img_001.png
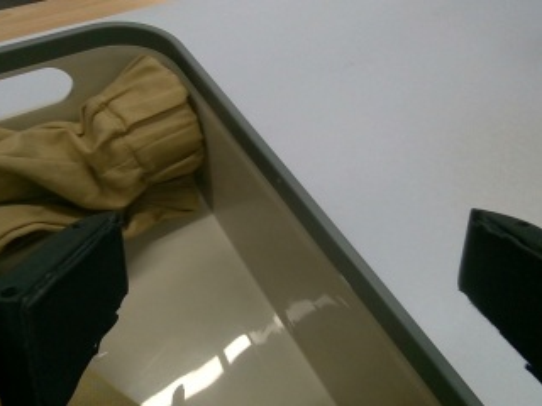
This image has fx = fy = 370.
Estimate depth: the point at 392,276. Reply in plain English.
It's about 22.4 centimetres away.
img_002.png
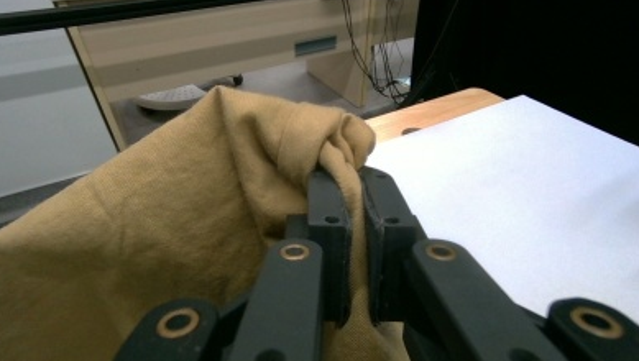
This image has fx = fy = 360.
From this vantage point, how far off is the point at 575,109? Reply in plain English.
Somewhere near 127.3 centimetres.
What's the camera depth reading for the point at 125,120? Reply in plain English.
Its depth is about 177.0 centimetres.
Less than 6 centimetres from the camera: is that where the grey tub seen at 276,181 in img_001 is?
No
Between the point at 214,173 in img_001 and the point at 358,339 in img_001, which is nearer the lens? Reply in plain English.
Looks like the point at 358,339 in img_001.
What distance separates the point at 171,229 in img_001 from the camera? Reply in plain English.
It's about 22.6 centimetres away.
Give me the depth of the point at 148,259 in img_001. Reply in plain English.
Somewhere near 21.4 centimetres.
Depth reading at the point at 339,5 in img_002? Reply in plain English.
I'd say 152.3 centimetres.
